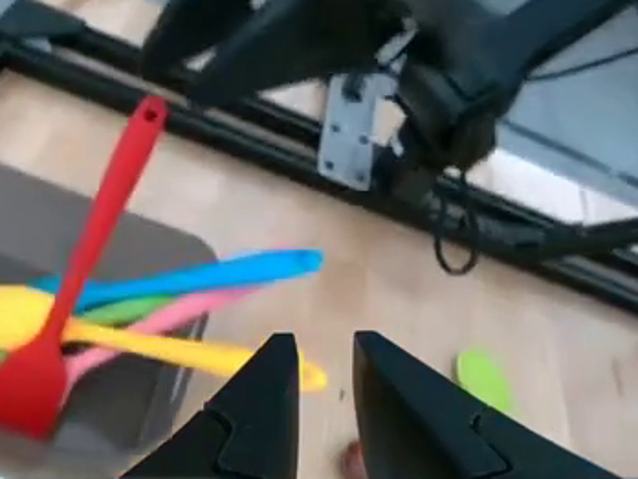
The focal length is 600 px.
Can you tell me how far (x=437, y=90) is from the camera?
47.2cm

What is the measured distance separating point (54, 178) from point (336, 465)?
0.290 m

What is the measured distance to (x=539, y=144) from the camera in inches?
100.03

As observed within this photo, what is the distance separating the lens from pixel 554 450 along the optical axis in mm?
65

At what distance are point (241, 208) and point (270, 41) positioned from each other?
0.269 meters

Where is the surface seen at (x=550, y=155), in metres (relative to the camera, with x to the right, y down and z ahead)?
(0.938, -0.343, 2.513)

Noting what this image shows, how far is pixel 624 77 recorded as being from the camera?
3301 mm

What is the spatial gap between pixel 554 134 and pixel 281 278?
8.488ft

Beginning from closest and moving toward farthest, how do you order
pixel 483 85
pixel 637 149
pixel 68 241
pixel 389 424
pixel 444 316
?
pixel 389 424 < pixel 68 241 < pixel 483 85 < pixel 444 316 < pixel 637 149

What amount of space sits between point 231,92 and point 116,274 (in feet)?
0.611

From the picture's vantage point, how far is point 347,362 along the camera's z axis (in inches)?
17.41

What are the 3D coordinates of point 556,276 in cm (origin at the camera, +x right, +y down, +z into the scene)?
(22.7, 3.6, 59.3)

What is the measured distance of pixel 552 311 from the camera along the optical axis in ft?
1.878

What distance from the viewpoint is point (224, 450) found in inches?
2.49

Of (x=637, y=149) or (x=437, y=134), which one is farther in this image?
(x=637, y=149)

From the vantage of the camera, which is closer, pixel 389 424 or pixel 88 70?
pixel 389 424

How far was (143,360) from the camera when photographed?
1.230 feet
